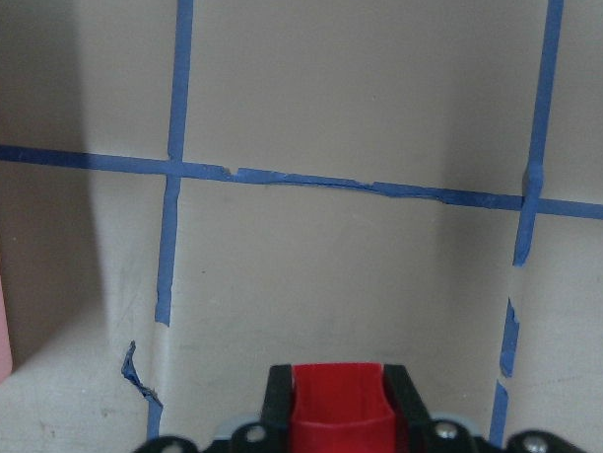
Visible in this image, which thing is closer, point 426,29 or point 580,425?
point 426,29

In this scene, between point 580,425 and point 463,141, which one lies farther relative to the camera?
point 580,425

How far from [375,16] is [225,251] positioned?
18.0 cm

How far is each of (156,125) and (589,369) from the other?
13.35 inches

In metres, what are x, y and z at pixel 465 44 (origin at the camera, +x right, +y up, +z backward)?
(0.106, 0.117, -0.295)

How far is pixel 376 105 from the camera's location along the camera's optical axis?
298 millimetres

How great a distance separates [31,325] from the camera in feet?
1.008

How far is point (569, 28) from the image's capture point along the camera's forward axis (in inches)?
11.59

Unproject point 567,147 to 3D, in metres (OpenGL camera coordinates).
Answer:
(0.176, 0.052, -0.302)

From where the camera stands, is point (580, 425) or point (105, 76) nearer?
point (105, 76)

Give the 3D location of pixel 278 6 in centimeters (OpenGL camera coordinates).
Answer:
(-1.5, 13.9, -29.0)

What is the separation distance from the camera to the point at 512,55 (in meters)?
0.296

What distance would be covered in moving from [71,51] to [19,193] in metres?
0.098

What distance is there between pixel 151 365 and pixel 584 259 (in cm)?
30.4

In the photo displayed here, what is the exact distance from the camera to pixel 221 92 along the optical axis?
29.5 centimetres

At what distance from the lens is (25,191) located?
29.9 centimetres

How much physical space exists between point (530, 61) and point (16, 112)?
333 mm

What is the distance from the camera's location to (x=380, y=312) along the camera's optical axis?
0.311m

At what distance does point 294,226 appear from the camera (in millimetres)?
304

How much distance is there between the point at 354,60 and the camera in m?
0.294

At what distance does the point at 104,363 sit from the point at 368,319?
18.1 centimetres
